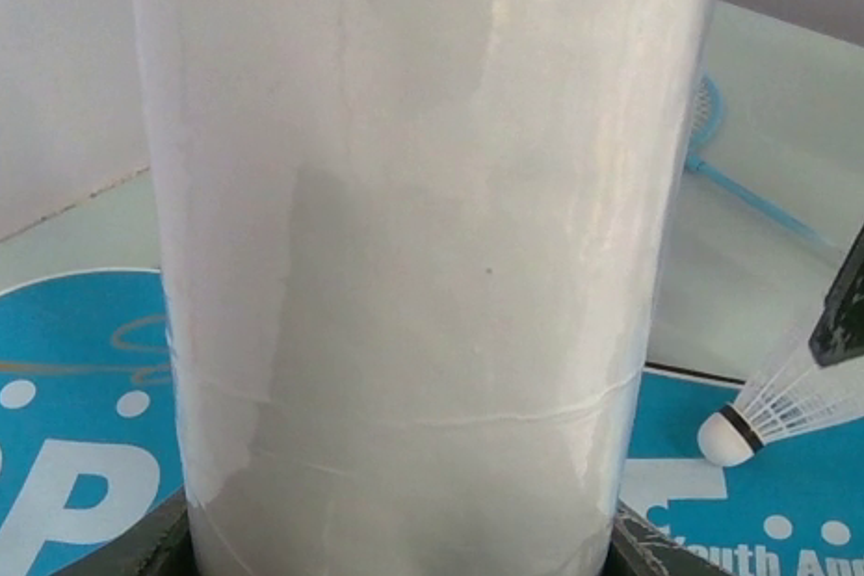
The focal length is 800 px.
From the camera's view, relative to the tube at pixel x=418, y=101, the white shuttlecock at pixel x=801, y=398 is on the right.
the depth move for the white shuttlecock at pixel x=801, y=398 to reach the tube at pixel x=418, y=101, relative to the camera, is closer
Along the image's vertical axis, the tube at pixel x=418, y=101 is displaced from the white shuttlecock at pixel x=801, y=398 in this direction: up.
